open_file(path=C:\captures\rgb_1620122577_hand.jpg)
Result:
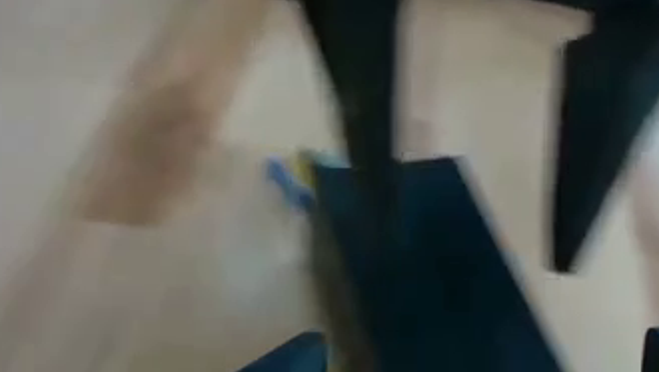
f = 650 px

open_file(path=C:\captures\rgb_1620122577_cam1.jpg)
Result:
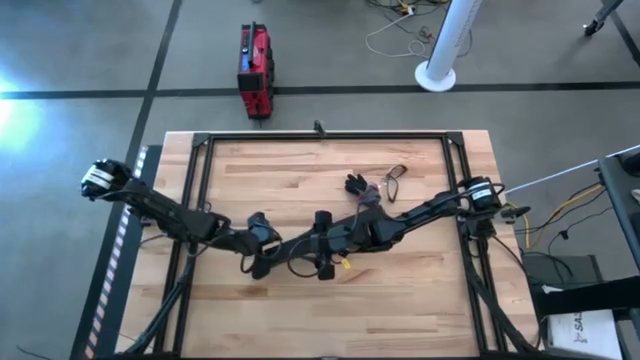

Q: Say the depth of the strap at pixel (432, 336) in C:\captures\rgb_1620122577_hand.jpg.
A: 0.183m
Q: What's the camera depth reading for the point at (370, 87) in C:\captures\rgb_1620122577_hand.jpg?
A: 0.157m
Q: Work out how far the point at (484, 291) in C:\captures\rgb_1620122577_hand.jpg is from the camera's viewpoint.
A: 0.196m
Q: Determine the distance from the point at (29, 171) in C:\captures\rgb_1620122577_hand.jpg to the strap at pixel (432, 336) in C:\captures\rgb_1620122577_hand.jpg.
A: 0.161m
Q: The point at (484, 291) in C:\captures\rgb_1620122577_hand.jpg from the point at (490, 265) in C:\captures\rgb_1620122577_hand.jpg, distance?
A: 0.011m
